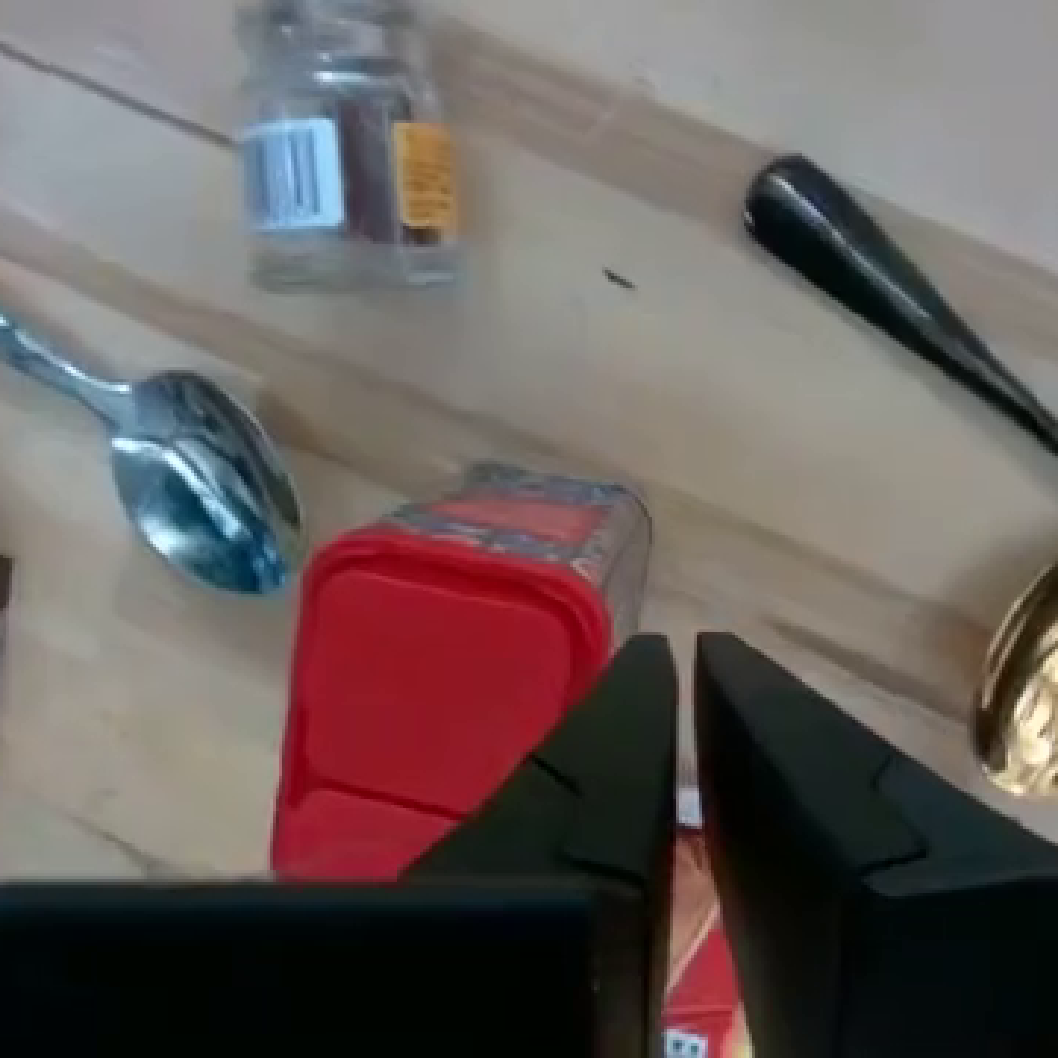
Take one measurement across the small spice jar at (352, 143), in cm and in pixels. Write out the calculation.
True size ≈ 3.8 cm
Edge pixels: (242, 148), (451, 139)
Apparent size = √((451 − 242)² + (148 − 139)²) = 209 px
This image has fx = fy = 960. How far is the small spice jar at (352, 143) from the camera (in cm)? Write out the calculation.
Depth = focal length × true size ÷ apparent size = 960 × 3.8 ÷ 209 = 17.5 cm
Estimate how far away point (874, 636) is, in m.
0.214
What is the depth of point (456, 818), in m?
0.144
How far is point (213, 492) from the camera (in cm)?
20.4
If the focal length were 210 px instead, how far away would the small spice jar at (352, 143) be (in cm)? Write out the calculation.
Depth = focal length × true size ÷ apparent size = 210 × 3.8 ÷ 209 = 3.8 cm
